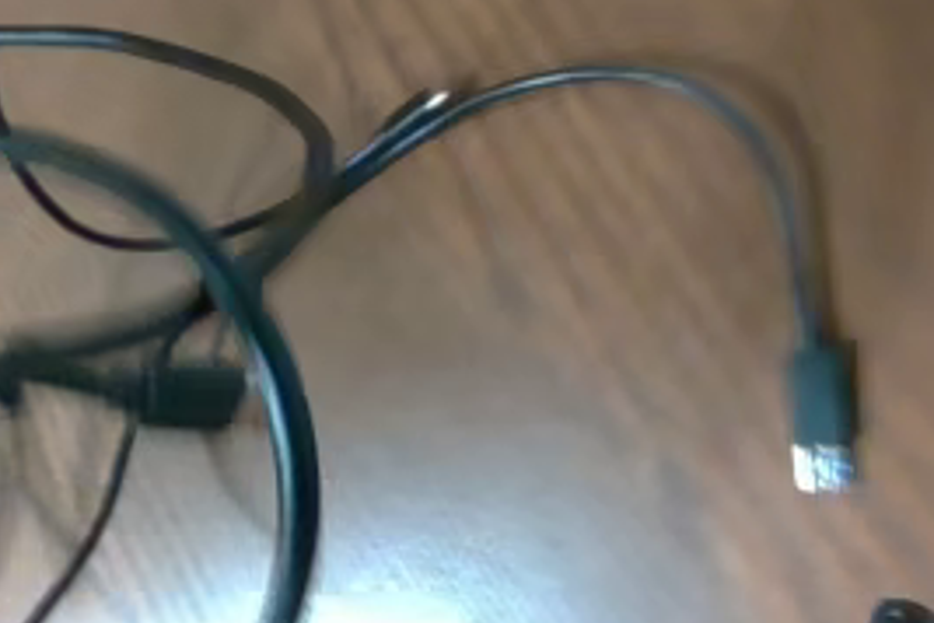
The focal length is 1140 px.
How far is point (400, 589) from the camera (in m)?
0.366
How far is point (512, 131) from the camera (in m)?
0.373
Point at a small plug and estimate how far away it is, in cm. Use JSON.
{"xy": [823, 393], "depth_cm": 31.4}
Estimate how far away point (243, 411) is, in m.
0.403
